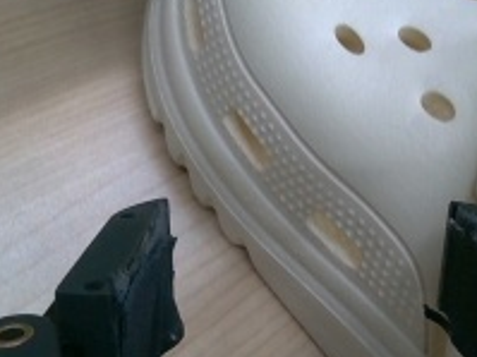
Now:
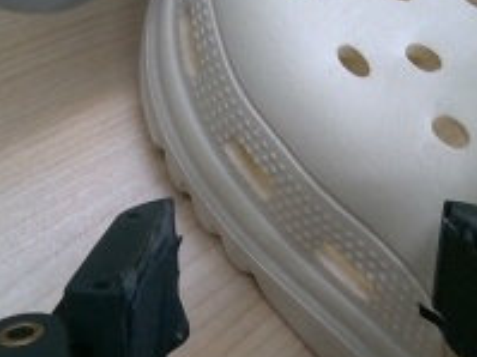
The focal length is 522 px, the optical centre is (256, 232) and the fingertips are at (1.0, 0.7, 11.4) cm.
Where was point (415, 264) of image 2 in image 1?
[406, 237]
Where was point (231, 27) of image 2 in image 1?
[235, 3]
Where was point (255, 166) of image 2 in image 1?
[252, 138]
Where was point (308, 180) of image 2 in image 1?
[303, 151]
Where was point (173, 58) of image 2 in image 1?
[177, 34]
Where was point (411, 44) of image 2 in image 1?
[403, 26]
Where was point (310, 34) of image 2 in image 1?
[309, 13]
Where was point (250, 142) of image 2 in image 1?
[249, 114]
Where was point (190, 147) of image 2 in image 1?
[190, 120]
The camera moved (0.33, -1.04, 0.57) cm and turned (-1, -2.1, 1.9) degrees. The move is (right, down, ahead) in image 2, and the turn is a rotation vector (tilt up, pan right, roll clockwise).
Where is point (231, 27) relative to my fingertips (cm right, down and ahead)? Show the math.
In image 1: (235, 3)
Lens distortion: small
Without the rotation = (235, 3) rotated by (1, 2.1, -1.9) degrees = (246, -7)
Shift in y = -7 − 27 = -34 px
Pixels from centre = -7 − 232 = -239 px
Depth = (focal length × move down − pixels from centre × move ahead) / shift = (522 × (-1.04) − (-239) × 0.57) / (-34) = (-542.88 − (-136.23)) / (-34) = -406.65 / (-34) = 12.0 cm
Right of the camera = (x − centre x) × depth / focal length = (231 − 256) × 12.0 / 522 = -0.6 cm
Down from the camera = (y − centre y) × depth / focal length = (27 − 232) × 12.0 / 522 = -4.7 cm
Offset = (right, down, depth) − fingertips = (-0.6, -4.7, 12.0) − (1.0, 0.7, 11.4) = (-1.6, -5.4, 0.6) cm
Would the fingertips close on that exact spot? no
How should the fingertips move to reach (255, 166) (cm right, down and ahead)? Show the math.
In image 1: (252, 138)
Lens distortion: small
Without the rotation = (252, 138) rotated by (1, 2.1, -1.9) degrees = (268, 128)
Shift in y = 128 − 166 = -38 px
Pixels from centre = 128 − 232 = -104 px
Depth = (focal length × move down − pixels from centre × move ahead) / shift = (522 × (-1.04) − (-104) × 0.57) / (-38) = (-542.88 − (-59.28)) / (-38) = -483.6 / (-38) = 12.7 cm
Right of the camera = (x − centre x) × depth / focal length = (255 − 256) × 12.7 / 522 = 0.0 cm
Down from the camera = (y − centre y) × depth / focal length = (166 − 232) × 12.7 / 522 = -1.6 cm
Offset = (right, down, depth) − fingertips = (0.0, -1.6, 12.7) − (1.0, 0.7, 11.4) = (-1.0, -2.3, 1.3) cm
Would the fingertips close on that exact spot? no
